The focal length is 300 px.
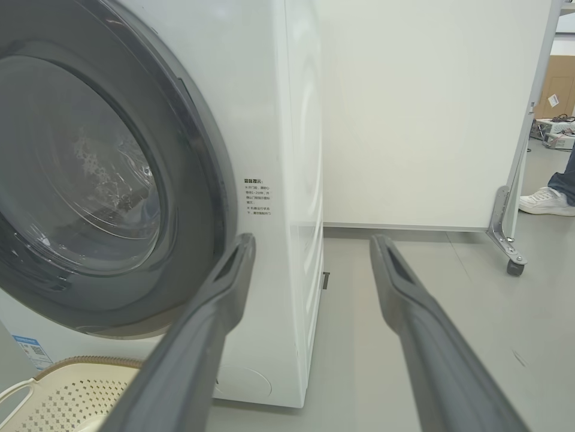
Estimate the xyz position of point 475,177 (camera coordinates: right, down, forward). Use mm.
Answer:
(576, -116, 873)

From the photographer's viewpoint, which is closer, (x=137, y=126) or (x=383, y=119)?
(x=137, y=126)

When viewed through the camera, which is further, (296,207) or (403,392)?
(403,392)

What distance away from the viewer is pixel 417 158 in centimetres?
86.7

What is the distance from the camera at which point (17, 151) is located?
0.39m

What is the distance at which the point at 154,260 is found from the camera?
1.291 ft

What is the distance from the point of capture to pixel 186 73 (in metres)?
0.28

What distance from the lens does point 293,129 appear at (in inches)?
13.26

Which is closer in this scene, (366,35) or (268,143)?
(268,143)

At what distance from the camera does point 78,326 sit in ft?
1.45

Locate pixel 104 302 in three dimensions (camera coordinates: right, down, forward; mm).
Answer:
(-264, 124, 429)

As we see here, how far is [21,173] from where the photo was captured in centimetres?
40.5

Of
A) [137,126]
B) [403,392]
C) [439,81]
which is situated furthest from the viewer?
[439,81]

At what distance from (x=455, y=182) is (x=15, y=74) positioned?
3.274 ft

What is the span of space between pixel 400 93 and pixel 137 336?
0.82 meters

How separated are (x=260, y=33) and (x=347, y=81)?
2.021ft

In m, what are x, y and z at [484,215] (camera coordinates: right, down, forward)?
(0.637, -0.002, 0.924)

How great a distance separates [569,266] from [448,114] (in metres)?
0.60

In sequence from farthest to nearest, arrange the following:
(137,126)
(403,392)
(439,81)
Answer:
(439,81) > (403,392) > (137,126)

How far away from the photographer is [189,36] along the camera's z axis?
26.0 centimetres

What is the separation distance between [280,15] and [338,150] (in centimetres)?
65.1

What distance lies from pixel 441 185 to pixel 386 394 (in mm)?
629

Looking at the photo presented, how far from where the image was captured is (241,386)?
50.1 cm
